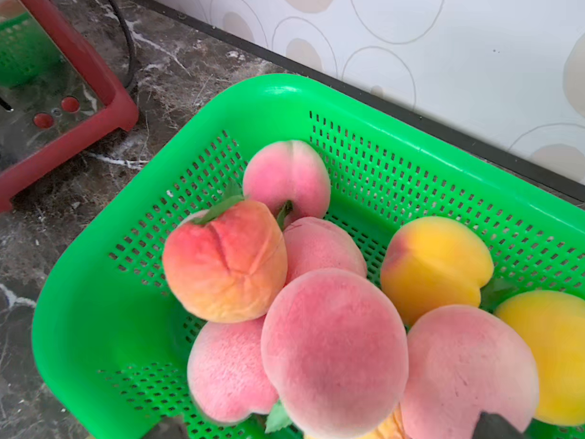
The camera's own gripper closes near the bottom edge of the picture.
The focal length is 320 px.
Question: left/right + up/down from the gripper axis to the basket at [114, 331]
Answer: 163 mm to the left and 70 mm down

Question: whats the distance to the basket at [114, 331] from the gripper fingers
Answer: About 216 mm

